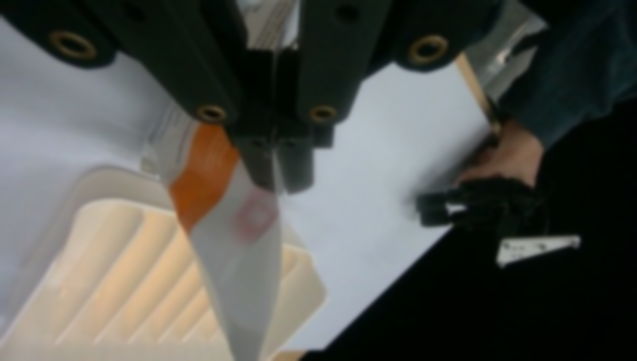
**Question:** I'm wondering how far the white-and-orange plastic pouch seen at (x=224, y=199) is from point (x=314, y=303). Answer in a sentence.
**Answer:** Between point (x=314, y=303) and the white-and-orange plastic pouch seen at (x=224, y=199), the distance is 24.0 cm.

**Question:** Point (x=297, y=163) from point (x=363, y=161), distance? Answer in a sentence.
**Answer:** Going straight from point (x=297, y=163) to point (x=363, y=161) covers 28.3 cm.

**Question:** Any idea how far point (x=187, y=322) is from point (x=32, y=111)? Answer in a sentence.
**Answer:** The distance separating point (x=187, y=322) and point (x=32, y=111) is roughly 21.8 cm.

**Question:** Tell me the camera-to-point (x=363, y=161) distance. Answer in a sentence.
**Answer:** The camera is separated from point (x=363, y=161) by 37.1 cm.

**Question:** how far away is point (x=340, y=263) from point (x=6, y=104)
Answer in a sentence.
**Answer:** Point (x=6, y=104) and point (x=340, y=263) sit about 39.7 cm from each other.

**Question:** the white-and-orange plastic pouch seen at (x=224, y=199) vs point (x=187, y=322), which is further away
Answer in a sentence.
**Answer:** Measured from the camera, the farther of the white-and-orange plastic pouch seen at (x=224, y=199) and point (x=187, y=322) is point (x=187, y=322).

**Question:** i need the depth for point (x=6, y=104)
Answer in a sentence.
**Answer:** In camera coordinates, point (x=6, y=104) has a depth of 19.6 cm.

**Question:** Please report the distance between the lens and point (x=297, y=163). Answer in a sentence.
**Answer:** Point (x=297, y=163) appears at a camera distance of 9.4 cm.

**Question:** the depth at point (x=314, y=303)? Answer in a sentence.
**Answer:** The distance between the lens and point (x=314, y=303) is 33.4 cm.

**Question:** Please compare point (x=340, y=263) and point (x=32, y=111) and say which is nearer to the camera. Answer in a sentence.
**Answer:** Of point (x=340, y=263) and point (x=32, y=111), nearest the camera position is point (x=32, y=111).

